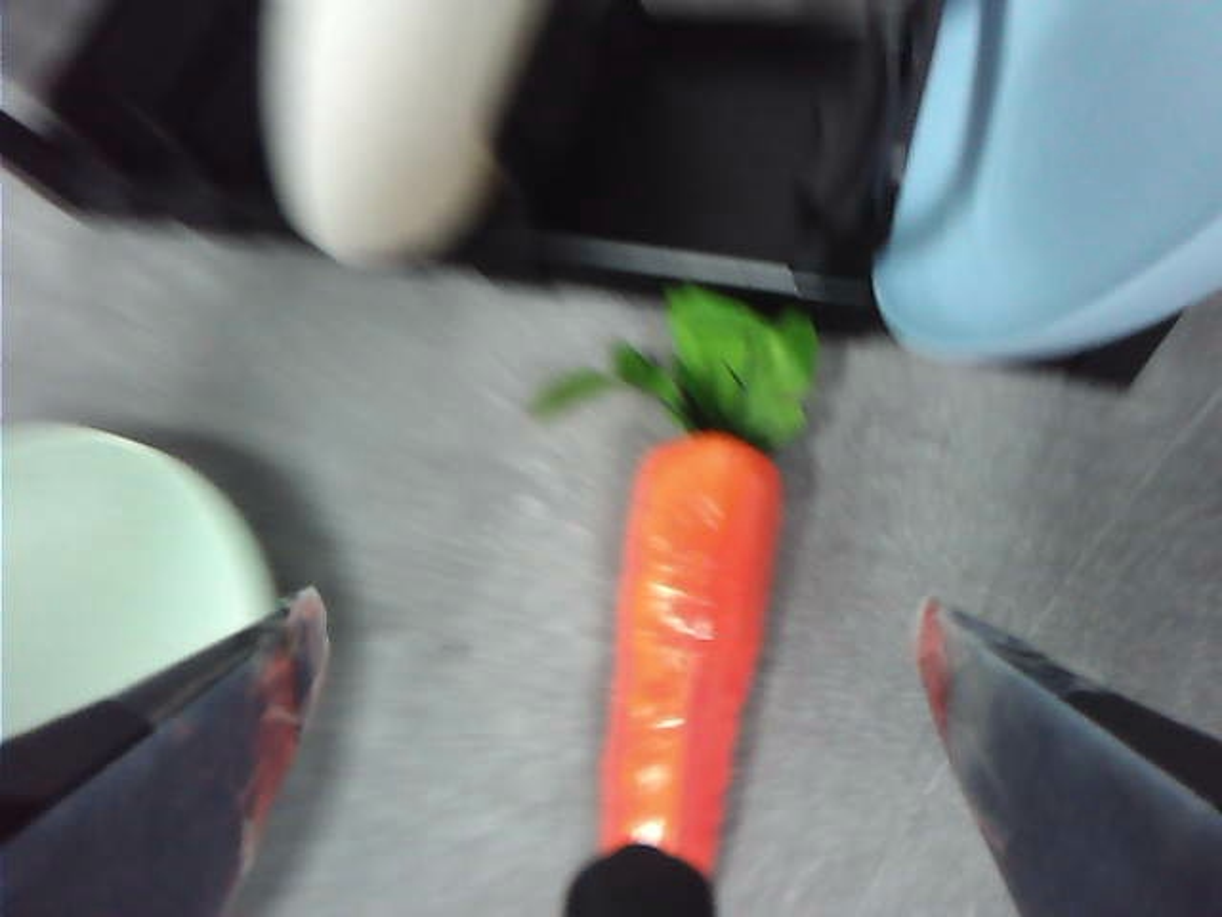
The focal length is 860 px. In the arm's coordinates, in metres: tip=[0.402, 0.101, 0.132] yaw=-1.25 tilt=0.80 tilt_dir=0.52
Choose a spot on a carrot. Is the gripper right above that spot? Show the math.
Carrot: pixel (707, 497)
Going straight down, the gripper lands at: (687, 699)
Error right in the picture: about 0.007 m
Error up in the picture: about 0.048 m
Picture right, in the arm's axes = (cos(yaw), sin(yaw)) = (cos(-1.25), sin(-1.25)) = (0.315, -0.949)
Picture up, in the arm's axes = (-sin(yaw), cos(yaw)) = (0.949, 0.315)
Move = error right * picture right + error up * picture up = 0.007 * (0.315, -0.949) + 0.048 * (0.949, 0.315) = (0.048, 0.008) m
New position = tip + move = (0.402, 0.101) + (0.048, 0.008) = (0.450, 0.109) m
Distance to move = sqrt(0.048^2 + 0.008^2) = 0.049 m
Lined up (within 0.02 m)? 0.049 >= 0.02, so no
